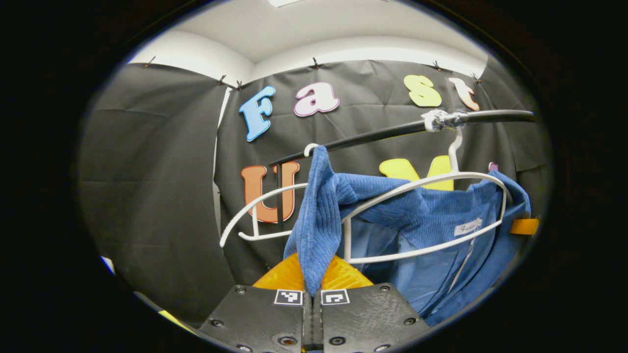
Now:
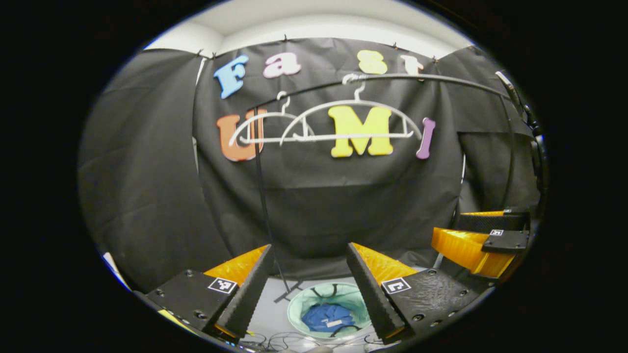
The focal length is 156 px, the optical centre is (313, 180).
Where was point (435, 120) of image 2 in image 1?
[497, 163]
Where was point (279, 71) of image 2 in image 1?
[313, 107]
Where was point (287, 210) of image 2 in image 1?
hidden
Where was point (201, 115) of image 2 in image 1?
[225, 161]
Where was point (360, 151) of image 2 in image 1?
hidden
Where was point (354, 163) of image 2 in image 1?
hidden
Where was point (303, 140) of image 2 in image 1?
hidden
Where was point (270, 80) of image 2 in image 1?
[302, 120]
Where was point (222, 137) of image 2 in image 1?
[247, 190]
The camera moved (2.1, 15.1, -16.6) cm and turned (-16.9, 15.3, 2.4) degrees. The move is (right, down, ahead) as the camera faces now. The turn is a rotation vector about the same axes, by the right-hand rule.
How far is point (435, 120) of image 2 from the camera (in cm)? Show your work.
Same point in image 1: (497, 163)
Lens distortion: too large to triangulate
Depth by eye ≈ 61.6 cm
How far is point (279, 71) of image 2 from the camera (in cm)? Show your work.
Same point in image 1: (313, 107)
Lens distortion: too large to triangulate
Depth by eye ≈ 64.9 cm
